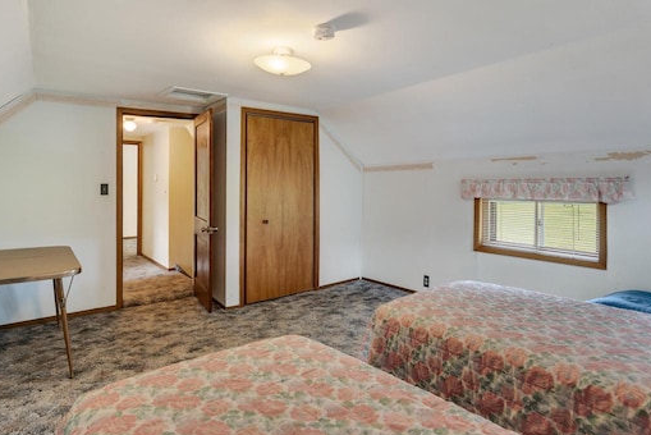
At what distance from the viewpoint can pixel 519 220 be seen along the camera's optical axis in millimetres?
3859

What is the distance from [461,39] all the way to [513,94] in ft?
3.11

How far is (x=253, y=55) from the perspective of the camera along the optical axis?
2477 mm

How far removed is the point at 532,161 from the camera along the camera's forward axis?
3560 millimetres

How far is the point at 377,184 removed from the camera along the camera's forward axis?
4.85m

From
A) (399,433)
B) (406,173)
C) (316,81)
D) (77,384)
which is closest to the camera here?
(399,433)

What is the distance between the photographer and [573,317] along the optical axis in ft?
6.58

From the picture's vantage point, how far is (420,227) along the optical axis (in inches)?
176

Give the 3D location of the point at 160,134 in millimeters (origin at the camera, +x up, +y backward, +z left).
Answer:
(1263, -5644, 2530)

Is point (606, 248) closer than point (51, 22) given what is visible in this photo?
No

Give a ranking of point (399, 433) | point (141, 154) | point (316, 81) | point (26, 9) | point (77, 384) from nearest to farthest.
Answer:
point (399, 433) < point (26, 9) < point (77, 384) < point (316, 81) < point (141, 154)

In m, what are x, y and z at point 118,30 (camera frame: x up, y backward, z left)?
(1.03, -2.00, 1.14)

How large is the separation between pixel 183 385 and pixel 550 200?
131 inches

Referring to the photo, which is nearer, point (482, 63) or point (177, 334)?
point (482, 63)

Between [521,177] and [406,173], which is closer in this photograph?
[521,177]

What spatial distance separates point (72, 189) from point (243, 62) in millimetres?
2104

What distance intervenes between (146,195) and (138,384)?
5.79 meters

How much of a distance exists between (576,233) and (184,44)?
348 cm

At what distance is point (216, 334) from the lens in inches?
126

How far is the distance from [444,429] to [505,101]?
2.69 m

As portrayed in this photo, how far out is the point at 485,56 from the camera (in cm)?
251

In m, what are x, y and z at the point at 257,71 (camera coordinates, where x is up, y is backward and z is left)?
(1.11, -2.82, 0.52)

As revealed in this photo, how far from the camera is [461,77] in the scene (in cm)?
293
